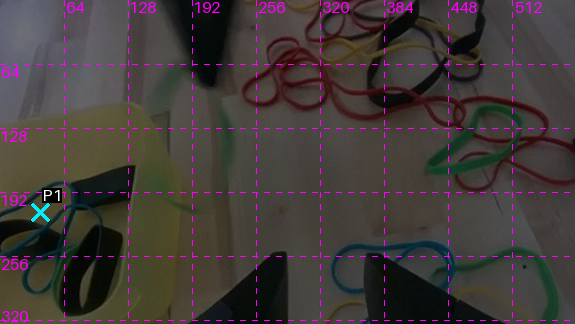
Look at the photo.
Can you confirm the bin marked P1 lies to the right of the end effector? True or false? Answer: false
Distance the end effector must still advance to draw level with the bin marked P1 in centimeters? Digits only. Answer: 16
